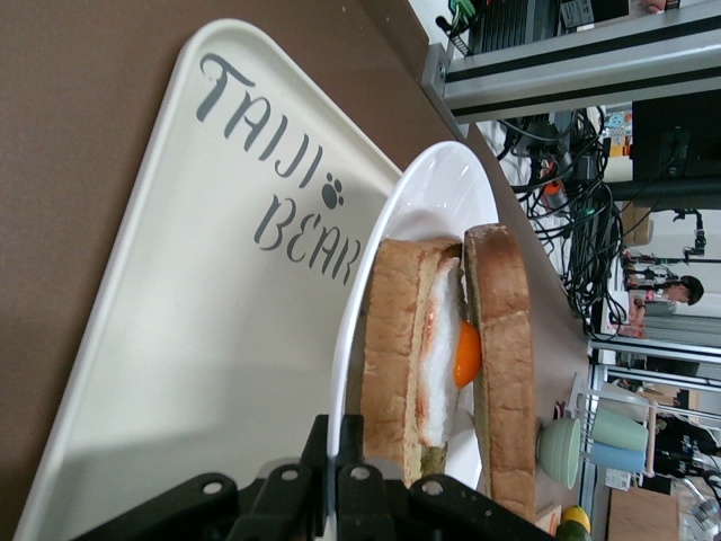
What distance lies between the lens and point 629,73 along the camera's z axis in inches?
10.39

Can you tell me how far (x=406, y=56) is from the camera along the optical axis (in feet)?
1.001

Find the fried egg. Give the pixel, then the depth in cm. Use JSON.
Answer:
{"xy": [464, 354], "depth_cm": 19.0}

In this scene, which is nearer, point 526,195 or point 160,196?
point 160,196

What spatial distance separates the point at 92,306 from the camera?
14.4 centimetres

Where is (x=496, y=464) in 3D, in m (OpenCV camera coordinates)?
(0.051, 0.073, 0.167)

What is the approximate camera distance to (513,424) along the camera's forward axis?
0.168 metres

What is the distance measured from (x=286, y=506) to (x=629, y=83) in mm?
305

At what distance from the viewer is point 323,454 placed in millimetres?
132

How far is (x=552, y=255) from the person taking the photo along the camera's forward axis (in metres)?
0.791

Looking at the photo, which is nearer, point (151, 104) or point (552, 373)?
point (151, 104)

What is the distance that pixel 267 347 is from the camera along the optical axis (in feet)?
0.677

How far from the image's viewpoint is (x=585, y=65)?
27.5cm

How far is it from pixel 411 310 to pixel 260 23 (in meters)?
0.148

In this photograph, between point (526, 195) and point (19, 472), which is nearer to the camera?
point (19, 472)

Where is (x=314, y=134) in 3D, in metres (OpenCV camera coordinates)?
(-0.026, -0.072, 0.225)

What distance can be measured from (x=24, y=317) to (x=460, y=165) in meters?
0.183

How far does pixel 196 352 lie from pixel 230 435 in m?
0.043
